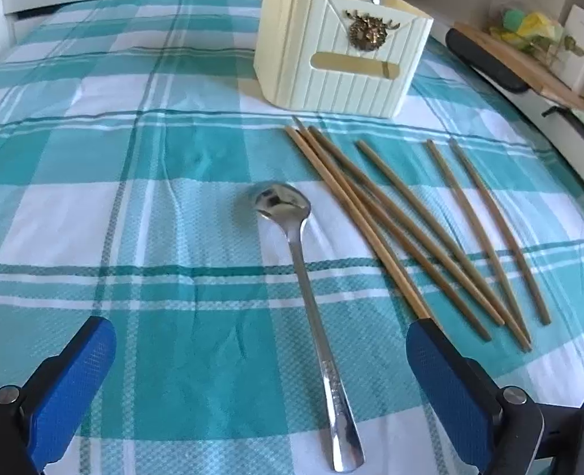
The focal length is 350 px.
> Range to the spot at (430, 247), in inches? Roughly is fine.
10
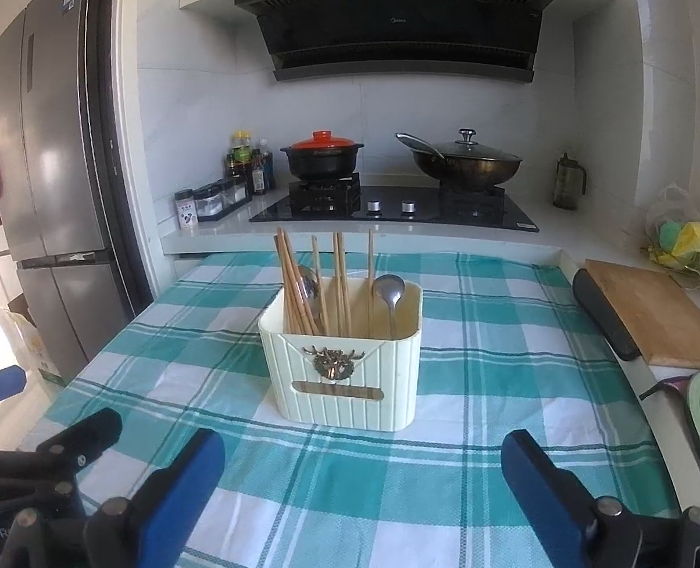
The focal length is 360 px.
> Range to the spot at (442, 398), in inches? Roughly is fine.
16
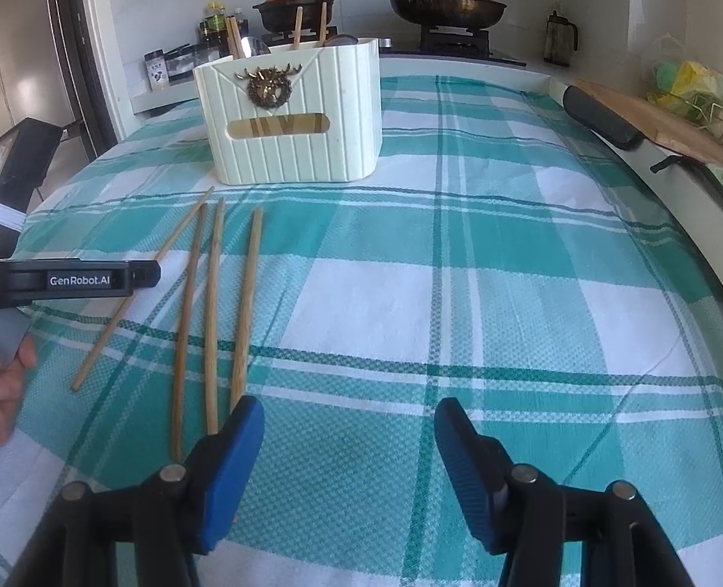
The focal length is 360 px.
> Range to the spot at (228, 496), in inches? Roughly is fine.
3
